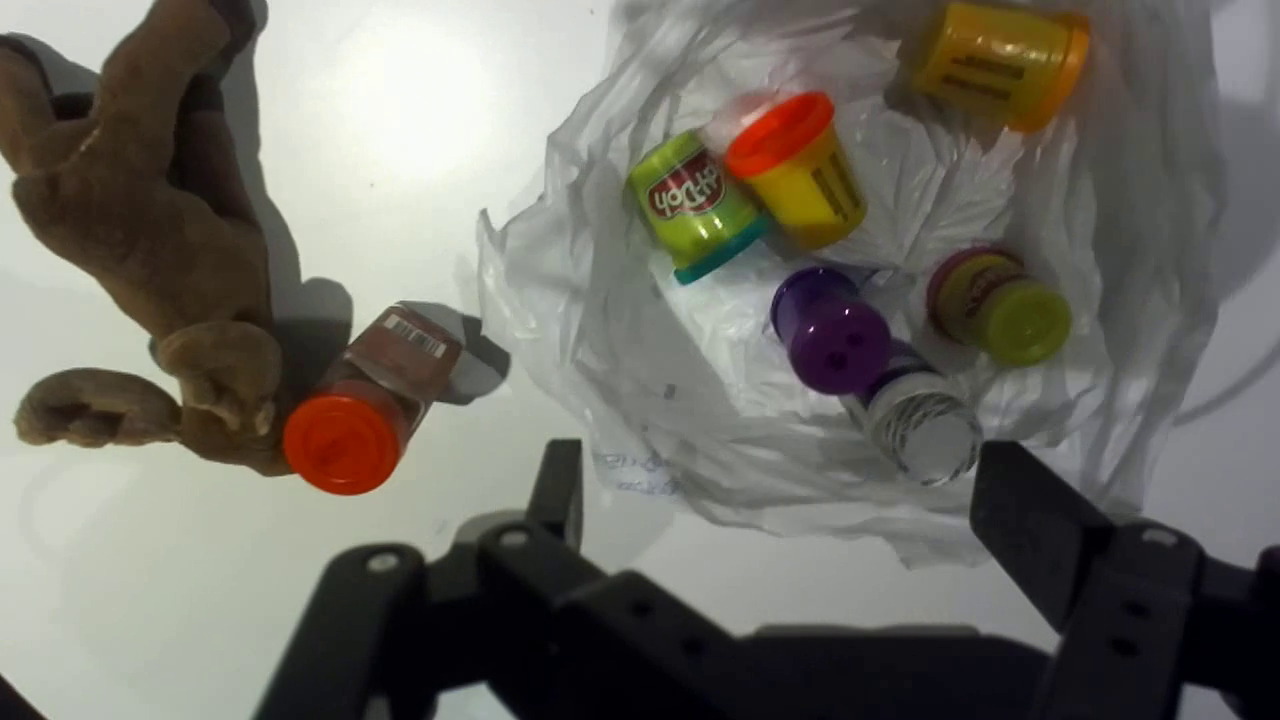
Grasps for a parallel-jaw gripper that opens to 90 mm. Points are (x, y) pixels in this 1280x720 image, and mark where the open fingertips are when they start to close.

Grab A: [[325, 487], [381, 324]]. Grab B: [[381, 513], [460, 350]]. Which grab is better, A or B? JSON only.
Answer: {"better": "A", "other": "slips"}

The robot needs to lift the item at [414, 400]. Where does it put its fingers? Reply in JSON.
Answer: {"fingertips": [[296, 365], [432, 456]]}

